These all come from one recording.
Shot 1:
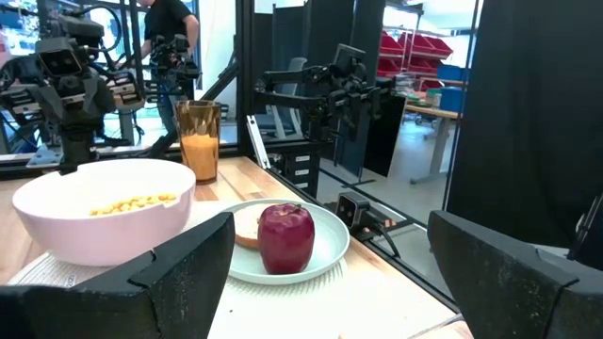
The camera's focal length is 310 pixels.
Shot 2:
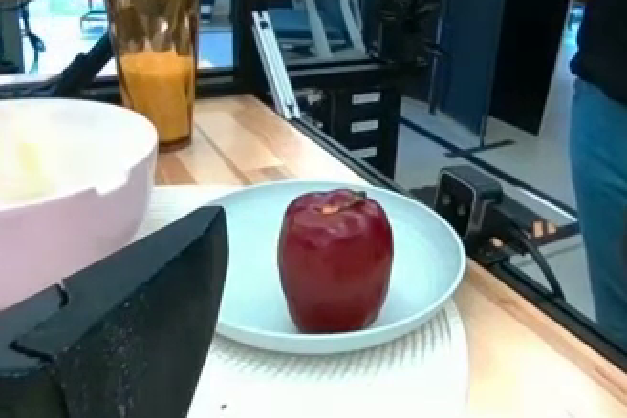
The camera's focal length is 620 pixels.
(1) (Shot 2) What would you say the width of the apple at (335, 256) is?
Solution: about 6.3 centimetres
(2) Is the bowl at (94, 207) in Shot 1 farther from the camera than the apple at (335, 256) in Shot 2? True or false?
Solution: true
